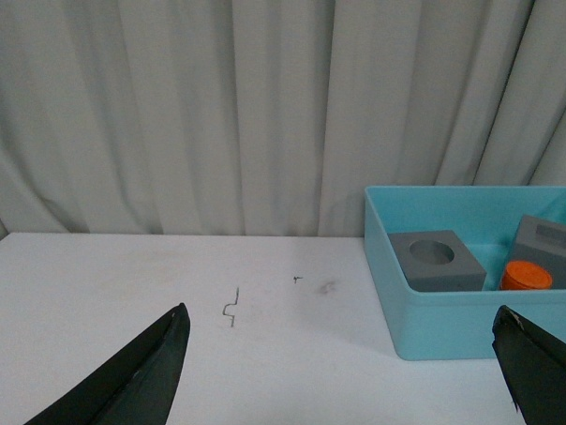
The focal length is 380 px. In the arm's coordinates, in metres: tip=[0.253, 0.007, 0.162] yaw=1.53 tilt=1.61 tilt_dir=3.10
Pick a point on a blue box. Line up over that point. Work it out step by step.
Blue box: at (434, 326)
Spot straight below the gripper: below the picture
Gap right in the picture ≈ 0.131 m
Gap up in the picture ≈ 0.199 m
Picture right, in the arm's axes = (cos(yaw), sin(yaw)) = (cos(1.53), sin(1.53)) = (0.041, 0.999)
Picture up, in the arm's axes = (-sin(yaw), cos(yaw)) = (-0.999, 0.041)
Move = gap right * picture right + gap up * picture up = 0.131 * (0.041, 0.999) + 0.199 * (-0.999, 0.041) = (-0.193, 0.139) m
Goal = tip + move = (0.253, 0.007) + (-0.193, 0.139) = (0.060, 0.146) m
Distance to move = sqrt((-0.193)^2 + 0.139^2) = 0.238 m
Lined up before the move (within 0.02 m)? 0.238 >= 0.02, so no
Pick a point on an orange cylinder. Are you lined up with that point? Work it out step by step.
Orange cylinder: at (521, 274)
Spot straight below the gripper: below the picture
Gap right in the picture ≈ 0.252 m
Gap up in the picture ≈ 0.271 m
Picture right, in the arm's axes = (cos(yaw), sin(yaw)) = (cos(1.53), sin(1.53)) = (0.041, 0.999)
Picture up, in the arm's axes = (-sin(yaw), cos(yaw)) = (-0.999, 0.041)
Move = gap right * picture right + gap up * picture up = 0.252 * (0.041, 0.999) + 0.271 * (-0.999, 0.041) = (-0.260, 0.263) m
Goal = tip + move = (0.253, 0.007) + (-0.260, 0.263) = (-0.007, 0.270) m
Distance to move = sqrt((-0.260)^2 + 0.263^2) = 0.370 m
Lined up (within 0.02 m)? 0.370 >= 0.02, so no
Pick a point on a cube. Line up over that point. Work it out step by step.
Cube: at (438, 263)
Spot straight below the gripper: below the picture
Gap right in the picture ≈ 0.160 m
Gap up in the picture ≈ 0.285 m
Picture right, in the arm's axes = (cos(yaw), sin(yaw)) = (cos(1.53), sin(1.53)) = (0.041, 0.999)
Picture up, in the arm's axes = (-sin(yaw), cos(yaw)) = (-0.999, 0.041)
Move = gap right * picture right + gap up * picture up = 0.160 * (0.041, 0.999) + 0.285 * (-0.999, 0.041) = (-0.278, 0.172) m
Goal = tip + move = (0.253, 0.007) + (-0.278, 0.172) = (-0.025, 0.179) m
Distance to move = sqrt((-0.278)^2 + 0.172^2) = 0.327 m
Lined up before the move (within 0.02 m)? 0.327 >= 0.02, so no
